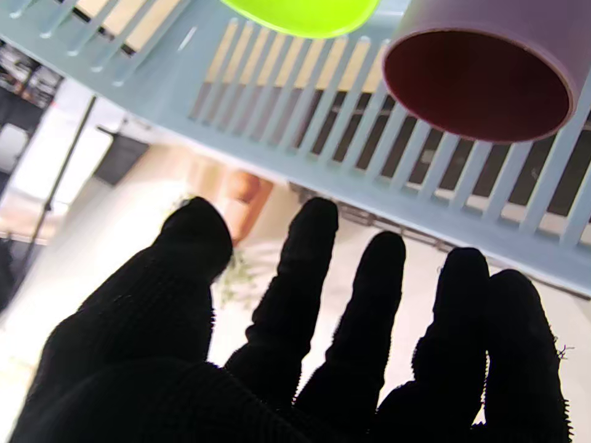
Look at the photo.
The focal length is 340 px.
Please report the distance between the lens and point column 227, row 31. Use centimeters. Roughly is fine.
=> about 33 centimeters
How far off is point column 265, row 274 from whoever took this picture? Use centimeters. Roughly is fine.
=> about 55 centimeters
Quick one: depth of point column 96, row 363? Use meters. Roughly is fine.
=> about 0.06 meters
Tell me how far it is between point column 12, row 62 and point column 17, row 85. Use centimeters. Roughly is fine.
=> about 25 centimeters
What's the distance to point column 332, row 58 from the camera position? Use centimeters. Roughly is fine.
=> about 28 centimeters
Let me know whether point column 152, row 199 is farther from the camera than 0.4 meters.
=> yes
